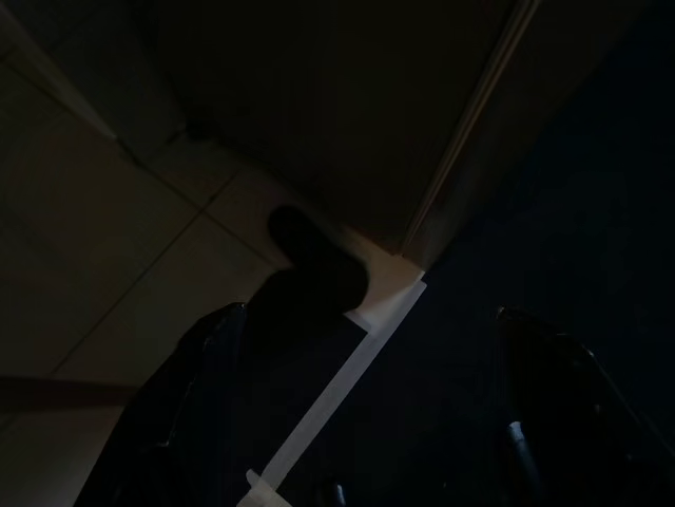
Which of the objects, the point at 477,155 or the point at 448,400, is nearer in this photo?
the point at 477,155

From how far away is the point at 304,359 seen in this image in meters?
0.553

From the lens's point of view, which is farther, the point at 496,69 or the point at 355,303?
the point at 355,303

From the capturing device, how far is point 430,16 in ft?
0.771

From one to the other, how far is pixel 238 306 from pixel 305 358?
481mm

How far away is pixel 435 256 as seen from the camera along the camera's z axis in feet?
1.782

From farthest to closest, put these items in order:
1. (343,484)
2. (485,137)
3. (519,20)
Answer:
1. (343,484)
2. (485,137)
3. (519,20)

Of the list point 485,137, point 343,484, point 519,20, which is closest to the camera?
point 519,20

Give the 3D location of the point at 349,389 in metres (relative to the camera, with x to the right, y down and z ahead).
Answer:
(0.010, 0.174, 0.541)

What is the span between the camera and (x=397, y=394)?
1.768 feet

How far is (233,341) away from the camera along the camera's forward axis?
0.096 m

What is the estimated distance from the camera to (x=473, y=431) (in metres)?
0.522

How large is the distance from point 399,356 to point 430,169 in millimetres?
286

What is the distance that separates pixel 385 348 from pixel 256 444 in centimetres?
19.7

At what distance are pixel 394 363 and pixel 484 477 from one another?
166 mm

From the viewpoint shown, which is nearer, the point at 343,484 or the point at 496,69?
the point at 496,69

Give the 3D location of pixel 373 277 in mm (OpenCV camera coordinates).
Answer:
(45, 36, 592)

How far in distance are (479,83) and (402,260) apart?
0.361 m

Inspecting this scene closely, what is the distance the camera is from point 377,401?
0.536 metres

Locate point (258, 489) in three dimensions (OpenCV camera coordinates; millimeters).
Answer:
(-96, 278, 497)

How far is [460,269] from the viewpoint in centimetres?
59.0

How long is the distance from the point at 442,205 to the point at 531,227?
26.9cm

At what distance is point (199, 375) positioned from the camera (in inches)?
3.05
